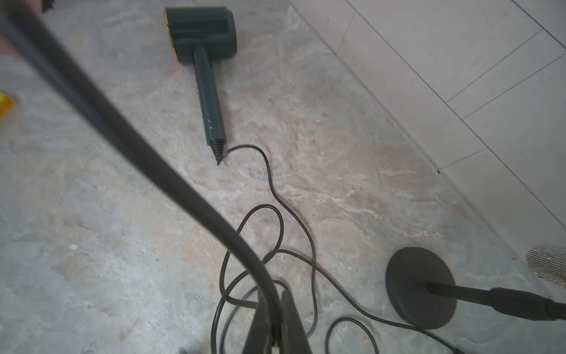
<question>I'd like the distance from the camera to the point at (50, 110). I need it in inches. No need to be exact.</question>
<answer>I'd estimate 13 in.</answer>
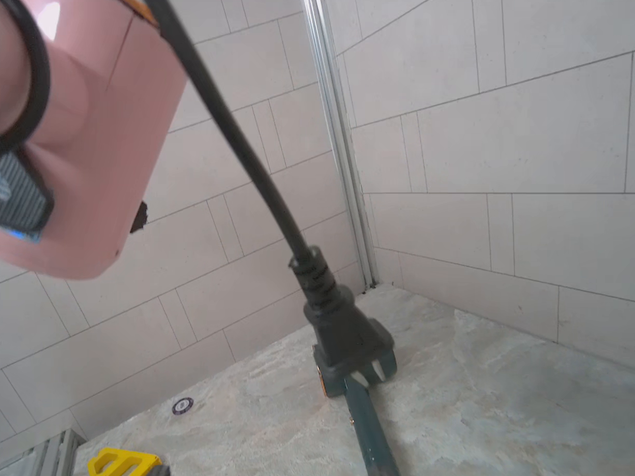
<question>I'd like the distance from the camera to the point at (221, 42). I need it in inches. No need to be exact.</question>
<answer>I'd estimate 27 in.</answer>
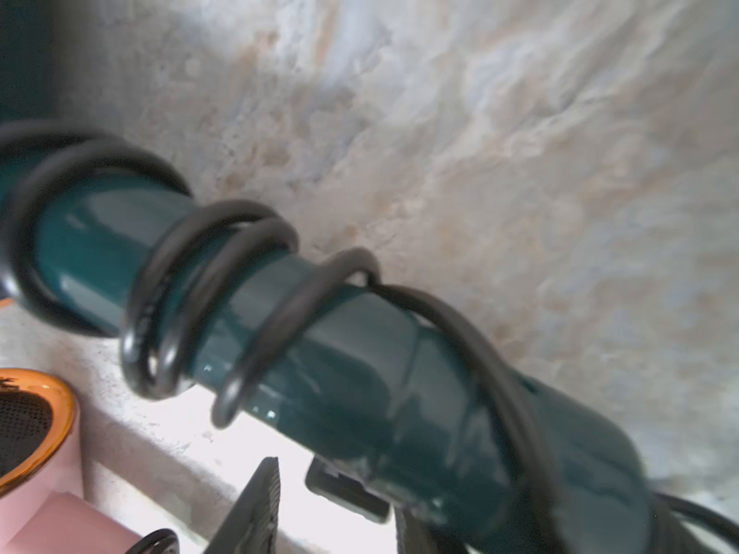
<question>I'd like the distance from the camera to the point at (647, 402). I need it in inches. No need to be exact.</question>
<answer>I'd estimate 3 in.</answer>
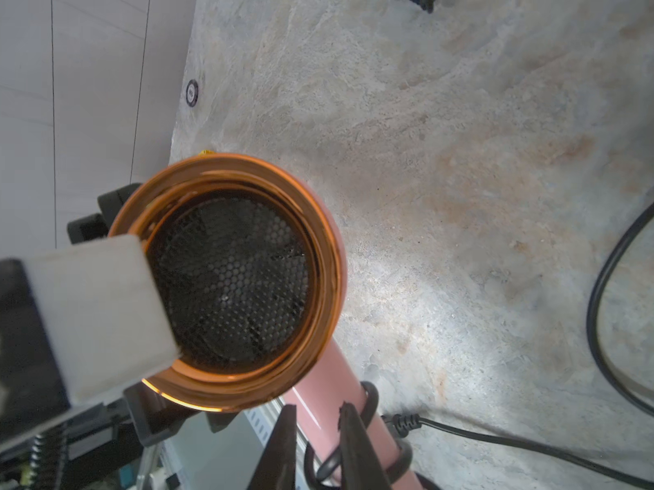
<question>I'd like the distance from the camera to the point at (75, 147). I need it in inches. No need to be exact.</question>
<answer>I'd estimate 21 in.</answer>
